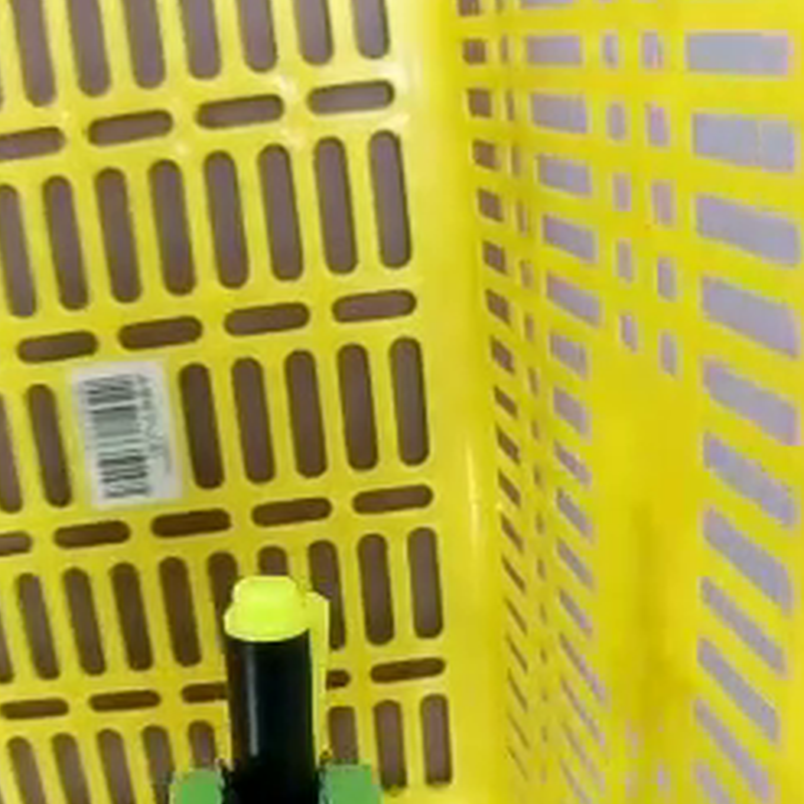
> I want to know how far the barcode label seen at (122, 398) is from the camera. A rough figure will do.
It's roughly 31cm from the lens.
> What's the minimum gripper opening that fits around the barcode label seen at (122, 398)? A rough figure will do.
Just about 2cm.
